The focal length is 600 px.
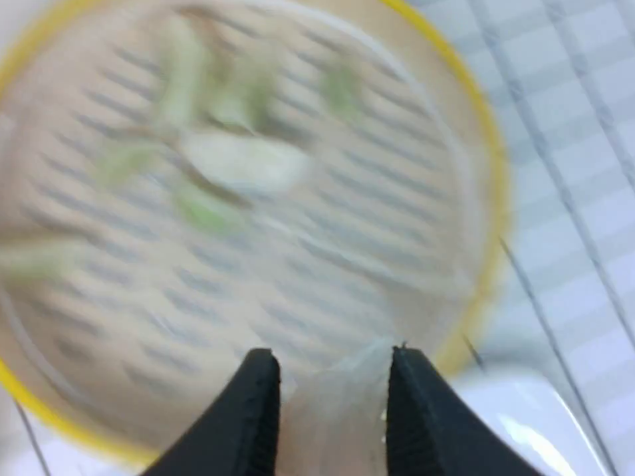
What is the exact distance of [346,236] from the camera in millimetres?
309

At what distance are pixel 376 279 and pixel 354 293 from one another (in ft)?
0.044

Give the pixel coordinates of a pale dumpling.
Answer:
[337, 410]

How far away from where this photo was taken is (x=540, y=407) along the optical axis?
1.136ft

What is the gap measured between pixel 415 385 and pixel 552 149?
1.083 ft

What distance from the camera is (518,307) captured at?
36.3cm

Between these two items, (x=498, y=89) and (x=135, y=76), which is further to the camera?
(x=498, y=89)

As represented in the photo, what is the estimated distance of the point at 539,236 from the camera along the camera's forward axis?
1.228 feet

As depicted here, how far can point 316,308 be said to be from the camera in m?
0.299

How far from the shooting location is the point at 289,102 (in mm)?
315

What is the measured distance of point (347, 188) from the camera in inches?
12.36

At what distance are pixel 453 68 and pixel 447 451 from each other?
0.797 ft

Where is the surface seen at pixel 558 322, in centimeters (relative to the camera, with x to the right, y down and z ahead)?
(14.7, 5.2, 36.6)

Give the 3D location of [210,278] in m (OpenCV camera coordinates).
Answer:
(-0.053, 0.020, 0.298)

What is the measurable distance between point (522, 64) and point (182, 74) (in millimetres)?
226

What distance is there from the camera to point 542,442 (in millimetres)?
329

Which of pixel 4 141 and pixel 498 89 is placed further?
pixel 498 89
